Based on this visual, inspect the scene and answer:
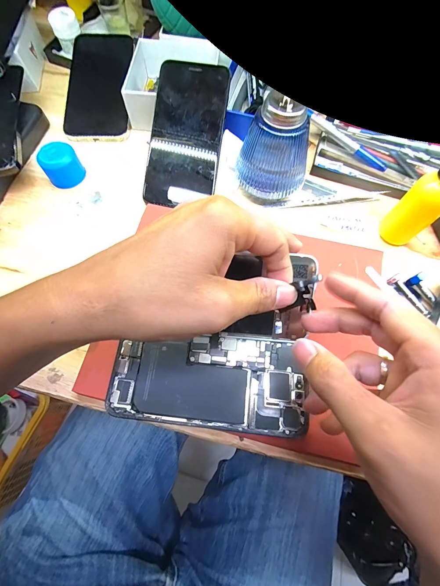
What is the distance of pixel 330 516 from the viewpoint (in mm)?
308

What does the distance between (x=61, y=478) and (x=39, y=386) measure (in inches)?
5.68

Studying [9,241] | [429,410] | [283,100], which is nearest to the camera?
[429,410]

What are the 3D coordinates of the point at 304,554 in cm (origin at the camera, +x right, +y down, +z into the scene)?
(8.9, 27.6, 28.7)

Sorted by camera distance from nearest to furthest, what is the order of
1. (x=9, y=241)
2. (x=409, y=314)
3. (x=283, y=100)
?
1. (x=409, y=314)
2. (x=283, y=100)
3. (x=9, y=241)

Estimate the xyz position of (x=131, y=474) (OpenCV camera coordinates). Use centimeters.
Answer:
(-10.2, 20.9, 31.2)

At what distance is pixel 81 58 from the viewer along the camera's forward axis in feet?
1.099

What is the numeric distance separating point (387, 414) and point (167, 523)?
1.277ft

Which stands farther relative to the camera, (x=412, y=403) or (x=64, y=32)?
(x=64, y=32)

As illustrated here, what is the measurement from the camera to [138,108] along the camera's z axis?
0.319 m

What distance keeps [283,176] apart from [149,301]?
9.13 inches

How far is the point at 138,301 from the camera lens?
0.122 metres

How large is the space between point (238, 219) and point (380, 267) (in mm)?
198

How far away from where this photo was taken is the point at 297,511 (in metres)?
0.299

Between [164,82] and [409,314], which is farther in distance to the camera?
[164,82]

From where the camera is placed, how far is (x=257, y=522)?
303mm

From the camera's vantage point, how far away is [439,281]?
0.257 meters

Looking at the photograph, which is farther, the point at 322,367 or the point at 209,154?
the point at 209,154

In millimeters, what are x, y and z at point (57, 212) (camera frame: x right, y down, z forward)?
(-176, -87, 295)

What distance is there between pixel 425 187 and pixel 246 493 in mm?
371

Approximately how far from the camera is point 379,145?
326 millimetres

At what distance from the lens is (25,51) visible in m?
0.328

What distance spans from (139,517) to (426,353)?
36.4 cm
